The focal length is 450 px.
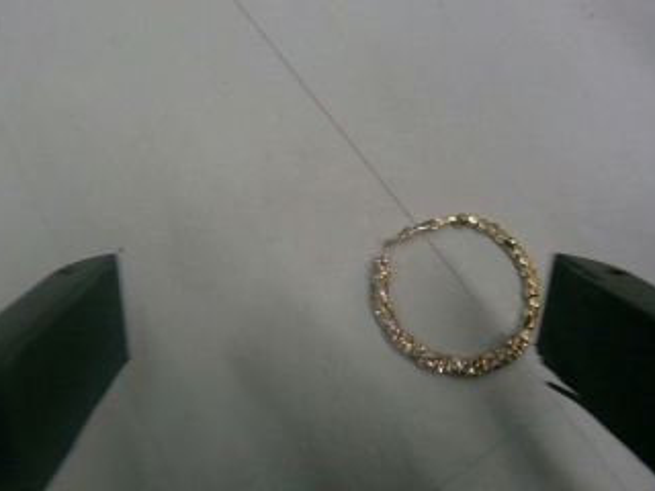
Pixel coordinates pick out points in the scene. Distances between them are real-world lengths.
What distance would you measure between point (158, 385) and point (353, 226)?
0.070 metres

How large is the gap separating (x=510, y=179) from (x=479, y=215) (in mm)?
15

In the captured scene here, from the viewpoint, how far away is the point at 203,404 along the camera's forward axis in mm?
116

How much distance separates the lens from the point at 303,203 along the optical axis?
0.428 ft

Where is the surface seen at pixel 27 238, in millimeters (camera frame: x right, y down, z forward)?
(-93, -2, 130)

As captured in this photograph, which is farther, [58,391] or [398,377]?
[398,377]

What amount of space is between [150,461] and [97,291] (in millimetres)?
60

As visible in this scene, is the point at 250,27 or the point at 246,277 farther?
the point at 250,27

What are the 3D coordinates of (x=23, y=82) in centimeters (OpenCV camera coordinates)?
(-10.6, -5.7, 14.5)

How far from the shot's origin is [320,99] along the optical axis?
0.459ft

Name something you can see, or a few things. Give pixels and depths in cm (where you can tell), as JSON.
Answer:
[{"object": "white table", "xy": [164, 123], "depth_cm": 13.9}, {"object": "gold bracelet", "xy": [455, 297]}]

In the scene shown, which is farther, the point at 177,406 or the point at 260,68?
the point at 260,68

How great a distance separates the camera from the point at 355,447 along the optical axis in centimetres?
11.3

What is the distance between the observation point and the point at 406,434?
4.46 inches

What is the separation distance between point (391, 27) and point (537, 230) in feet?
0.258

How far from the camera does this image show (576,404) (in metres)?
0.115

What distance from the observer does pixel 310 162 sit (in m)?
0.134

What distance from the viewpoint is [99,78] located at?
144 millimetres
